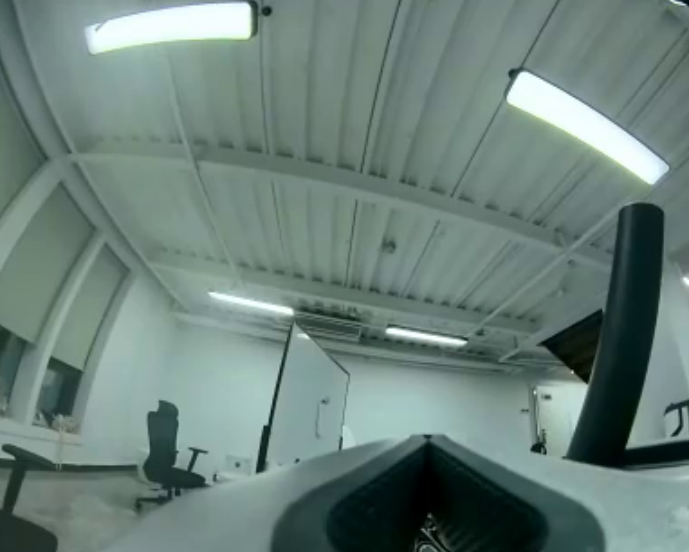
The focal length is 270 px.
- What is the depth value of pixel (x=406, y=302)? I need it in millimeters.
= 3355
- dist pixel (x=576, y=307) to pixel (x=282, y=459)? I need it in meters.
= 3.307
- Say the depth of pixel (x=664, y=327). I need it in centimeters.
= 142.9
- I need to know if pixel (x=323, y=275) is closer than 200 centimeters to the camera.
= Nope.
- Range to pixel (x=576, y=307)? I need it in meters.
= 2.406
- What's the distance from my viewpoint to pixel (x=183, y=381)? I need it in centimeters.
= 387.4
